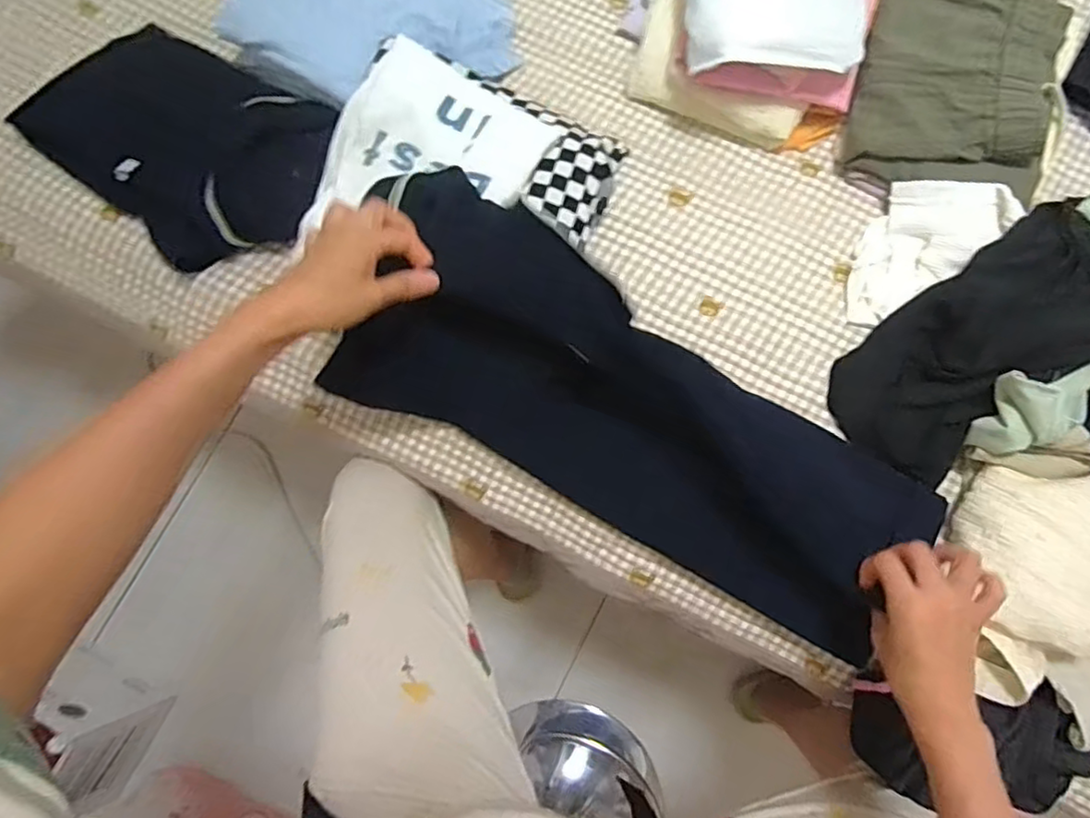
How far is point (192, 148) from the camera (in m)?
0.65
